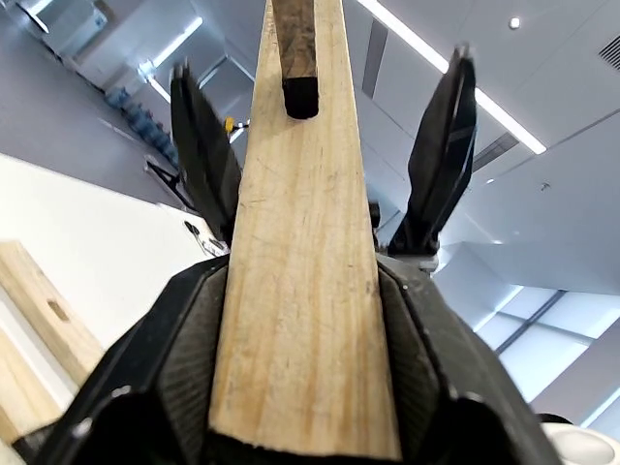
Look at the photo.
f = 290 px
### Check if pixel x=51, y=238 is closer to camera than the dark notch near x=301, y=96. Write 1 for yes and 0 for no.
0

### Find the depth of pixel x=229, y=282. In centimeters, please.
Relative to the camera, pixel x=229, y=282 sits at a depth of 8.0 centimeters.

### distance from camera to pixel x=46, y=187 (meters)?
Pixel x=46, y=187 is at a depth of 0.484 meters.

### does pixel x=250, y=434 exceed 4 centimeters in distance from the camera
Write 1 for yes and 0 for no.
1

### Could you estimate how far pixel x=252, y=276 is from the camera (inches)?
Seen from the camera, pixel x=252, y=276 lies at a depth of 3.2 inches.

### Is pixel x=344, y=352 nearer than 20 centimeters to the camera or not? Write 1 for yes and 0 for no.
1

